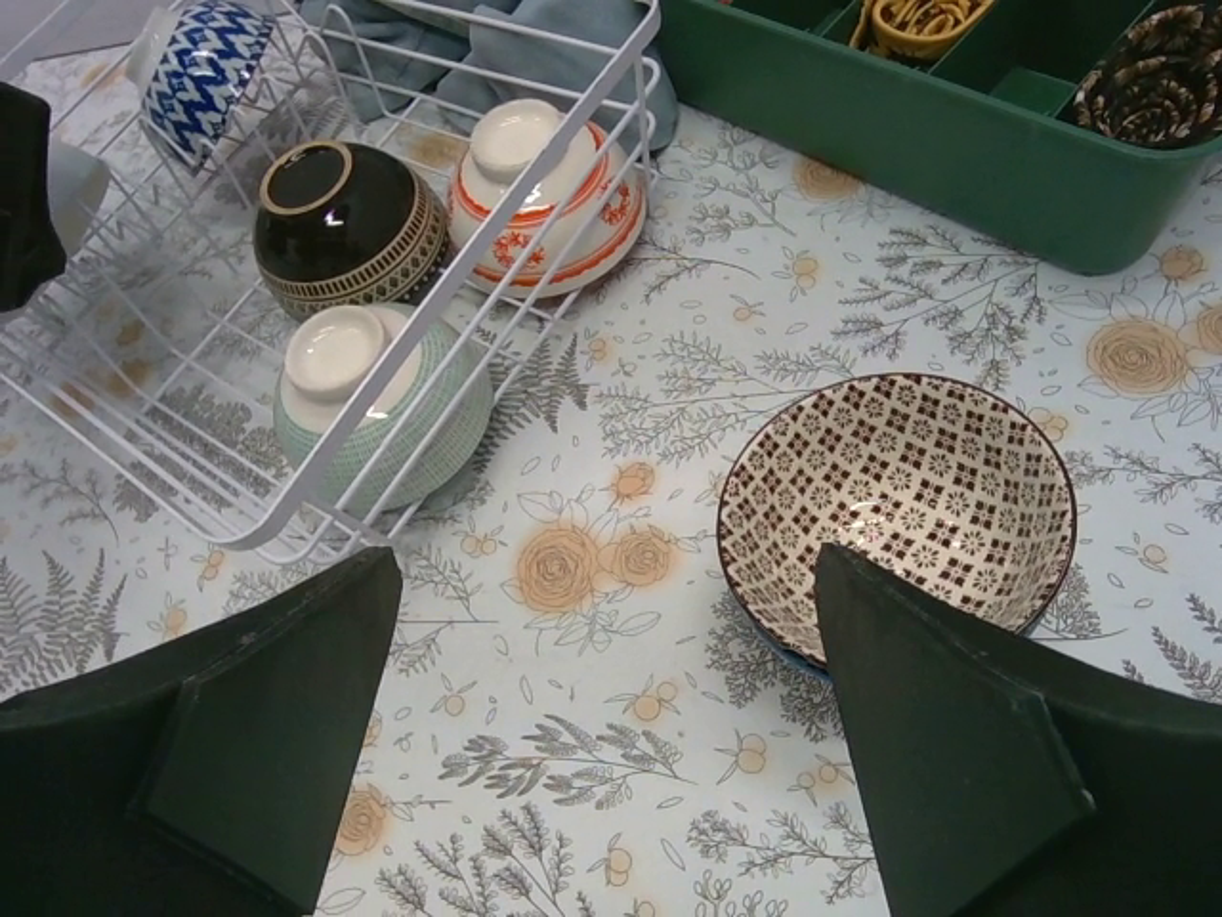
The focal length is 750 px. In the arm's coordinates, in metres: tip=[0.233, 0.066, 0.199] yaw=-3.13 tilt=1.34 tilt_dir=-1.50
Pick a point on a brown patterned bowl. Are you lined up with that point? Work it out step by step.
Brown patterned bowl: pixel (919, 472)
Going straight down, the gripper lands at: (720, 707)
Offset right in the image ≈ 0.089 m
Offset up in the image ≈ 0.082 m
Image right, in the arm's axes = (cos(yaw), sin(yaw)) = (cos(-3.13), sin(-3.13)) = (-1.000, -0.012)
Image up, in the arm's axes = (-sin(yaw), cos(yaw)) = (0.012, -1.000)
Move = offset right * image right + offset up * image up = 0.089 * (-1.000, -0.012) + 0.082 * (0.012, -1.000) = (-0.088, -0.083) m
Target = tip + move = (0.233, 0.066) + (-0.088, -0.083) = (0.145, -0.017) m
Distance to move = sqrt((-0.088)^2 + (-0.083)^2) = 0.121 m
Lined up (within 0.02 m)? 0.121 >= 0.02, so no
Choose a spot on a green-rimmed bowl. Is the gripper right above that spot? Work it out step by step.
Green-rimmed bowl: pixel (333, 352)
Going straight down, the gripper lands at: (720, 707)
Offset right in the image ≈ -0.154 m
Offset up in the image ≈ 0.147 m
Image right, in the arm's axes = (cos(yaw), sin(yaw)) = (cos(-3.13), sin(-3.13)) = (-1.000, -0.012)
Image up, in the arm's axes = (-sin(yaw), cos(yaw)) = (0.012, -1.000)
Move = offset right * image right + offset up * image up = -0.154 * (-1.000, -0.012) + 0.147 * (0.012, -1.000) = (0.156, -0.145) m
Target = tip + move = (0.233, 0.066) + (0.156, -0.145) = (0.389, -0.079) m
Distance to move = sqrt(0.156^2 + (-0.145)^2) = 0.213 m
Lined up (within 0.02 m)? 0.213 >= 0.02, so no
